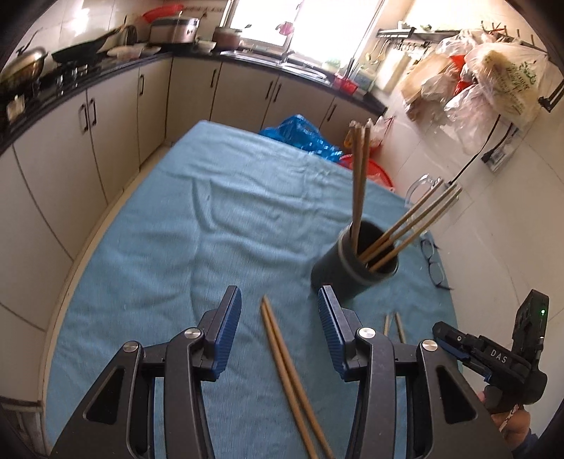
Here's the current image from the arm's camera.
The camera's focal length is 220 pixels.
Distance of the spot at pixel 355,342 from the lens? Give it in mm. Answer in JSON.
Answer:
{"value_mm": 75}
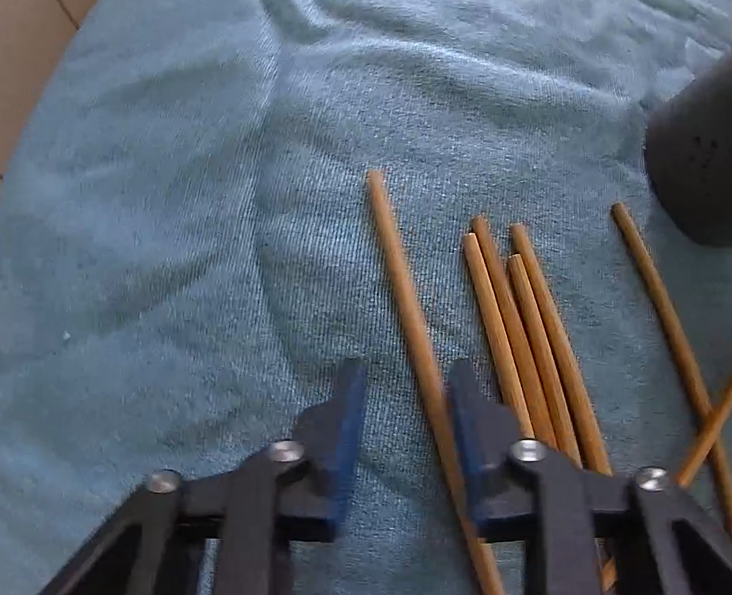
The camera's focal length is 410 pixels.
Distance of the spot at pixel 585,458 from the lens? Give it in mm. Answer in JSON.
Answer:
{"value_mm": 124}
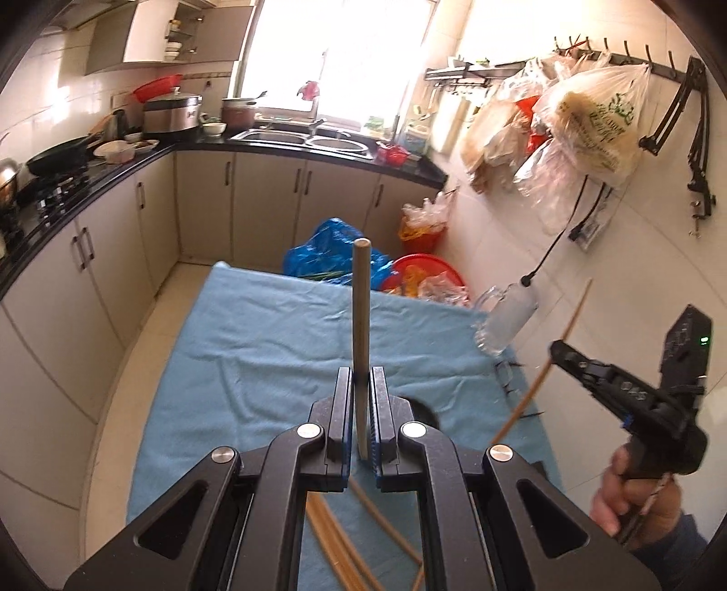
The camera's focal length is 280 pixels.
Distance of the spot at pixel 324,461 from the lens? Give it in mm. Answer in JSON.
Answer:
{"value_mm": 72}
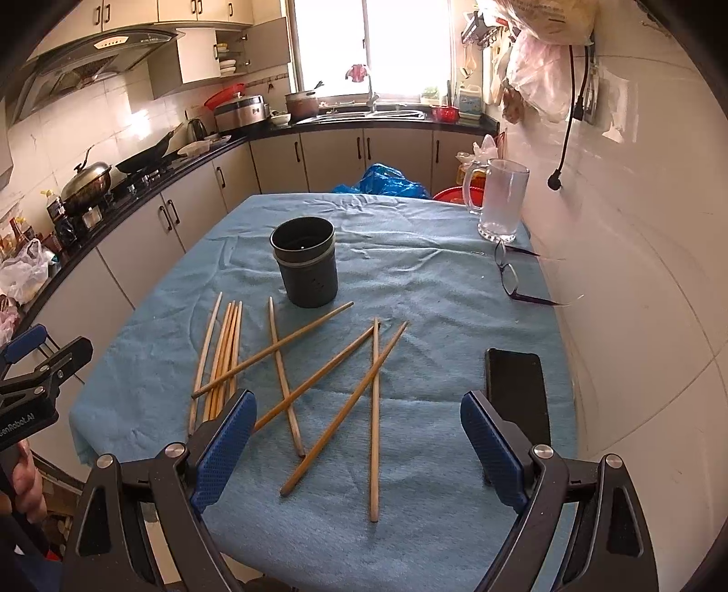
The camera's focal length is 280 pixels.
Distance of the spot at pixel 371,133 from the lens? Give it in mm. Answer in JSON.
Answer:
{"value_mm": 1264}
